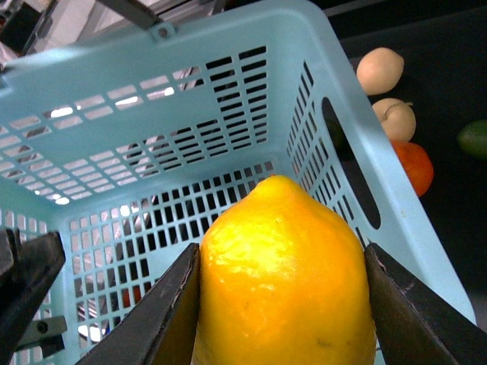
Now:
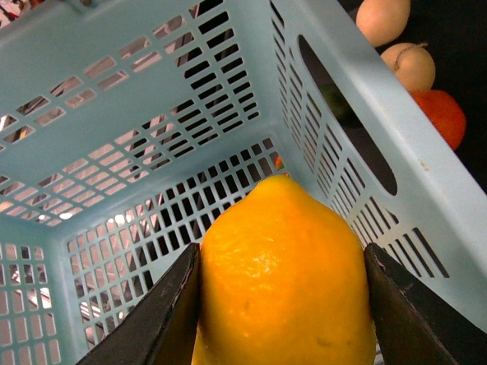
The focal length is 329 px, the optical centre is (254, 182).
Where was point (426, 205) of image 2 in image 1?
[400, 242]
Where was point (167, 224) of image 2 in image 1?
[169, 220]
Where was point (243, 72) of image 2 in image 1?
[264, 106]
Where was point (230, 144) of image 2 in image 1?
[237, 160]
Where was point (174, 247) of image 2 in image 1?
[173, 242]
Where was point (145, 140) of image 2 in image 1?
[167, 144]
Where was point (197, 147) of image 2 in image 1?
[208, 158]
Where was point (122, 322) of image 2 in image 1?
on the gripper
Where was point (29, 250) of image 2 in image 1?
[35, 223]
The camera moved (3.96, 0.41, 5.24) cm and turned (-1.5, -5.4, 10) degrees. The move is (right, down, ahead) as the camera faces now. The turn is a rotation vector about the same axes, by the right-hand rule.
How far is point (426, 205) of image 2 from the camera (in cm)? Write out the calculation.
Same point in image 1: (400, 242)
Lens distortion: small
Without the rotation = (400, 242) rotated by (1.5, 5.4, -10) degrees = (446, 206)
Shift in x = 446 − 426 = 20 px
Pixels from centre = 446 − 254 = 192 px
Depth = (focal length × move right − pixels from centre × move ahead) / shift = (329 × 3.96 − 192 × 5.24) / 20 = (1302.84 − 1006.08) / 20 = 296.76 / 20 = 14.8 cm
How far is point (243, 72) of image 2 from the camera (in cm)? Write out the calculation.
Same point in image 1: (264, 106)
Lens distortion: small
Without the rotation = (264, 106) rotated by (1.5, 5.4, -10) degrees = (281, 93)
Shift in x = 281 − 243 = 38 px
Pixels from centre = 281 − 254 = 27 px
Depth = (focal length × move right − pixels from centre × move ahead) / shift = (329 × 3.96 − 27 × 5.24) / 38 = (1302.84 − 141.48) / 38 = 1161.36 / 38 = 30.6 cm
